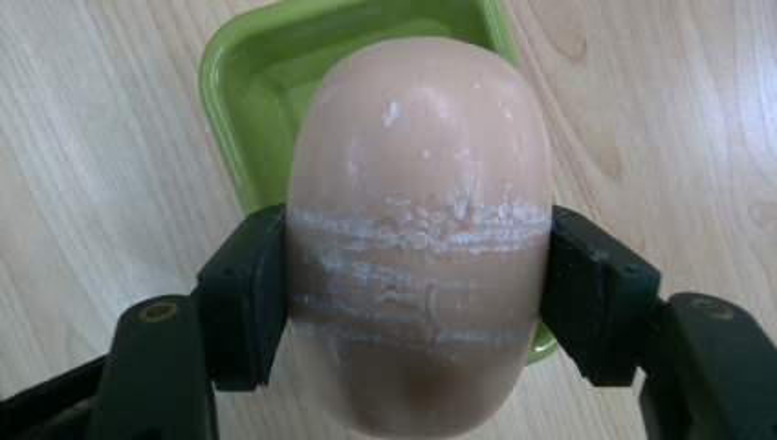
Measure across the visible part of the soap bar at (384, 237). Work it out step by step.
Physical size ≈ 5.4 cm
Edge pixels: (286, 237), (548, 237)
Apparent size = 548 - 286 = 262 px
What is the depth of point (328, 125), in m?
0.077
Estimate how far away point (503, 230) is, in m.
0.076
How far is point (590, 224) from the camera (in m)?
0.086
